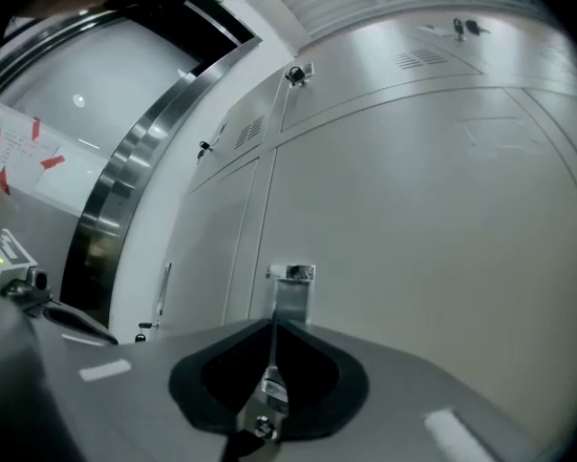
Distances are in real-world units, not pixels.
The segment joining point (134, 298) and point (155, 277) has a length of 7.3cm.
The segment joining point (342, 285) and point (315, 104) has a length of 21.6cm.
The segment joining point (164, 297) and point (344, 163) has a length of 36.3cm.
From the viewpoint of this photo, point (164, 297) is 24.3cm away.
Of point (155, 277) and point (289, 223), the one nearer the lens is point (289, 223).
